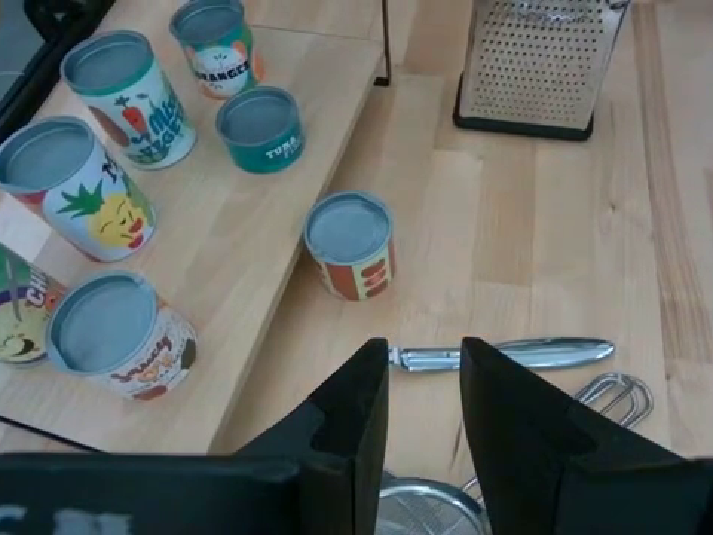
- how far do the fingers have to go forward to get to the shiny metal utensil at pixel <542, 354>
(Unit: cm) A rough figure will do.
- That'd be 20 centimeters.
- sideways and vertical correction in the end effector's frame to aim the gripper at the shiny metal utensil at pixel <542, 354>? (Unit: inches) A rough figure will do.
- To line the gripper up with the shiny metal utensil at pixel <542, 354> in its own frame, it should move 4 inches right and 4 inches down.
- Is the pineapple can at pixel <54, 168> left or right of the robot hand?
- My answer: left.
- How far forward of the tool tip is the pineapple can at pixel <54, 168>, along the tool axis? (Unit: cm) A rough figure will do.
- That'd be 21 centimeters.
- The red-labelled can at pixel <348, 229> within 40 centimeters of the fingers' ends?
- Yes
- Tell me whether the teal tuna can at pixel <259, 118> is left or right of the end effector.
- For the teal tuna can at pixel <259, 118>, it's left.
